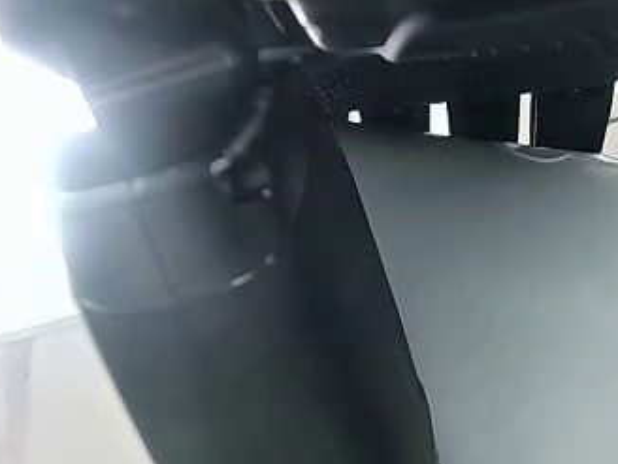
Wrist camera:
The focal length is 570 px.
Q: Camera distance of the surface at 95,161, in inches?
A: roughly 2.3 in
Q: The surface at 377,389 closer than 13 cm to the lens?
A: yes
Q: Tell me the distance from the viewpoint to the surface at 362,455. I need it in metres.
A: roughly 0.062 m
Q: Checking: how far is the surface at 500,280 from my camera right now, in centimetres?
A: roughly 7.9 cm
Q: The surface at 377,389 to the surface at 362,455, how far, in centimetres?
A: roughly 0.8 cm
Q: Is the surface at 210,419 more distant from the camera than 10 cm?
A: no
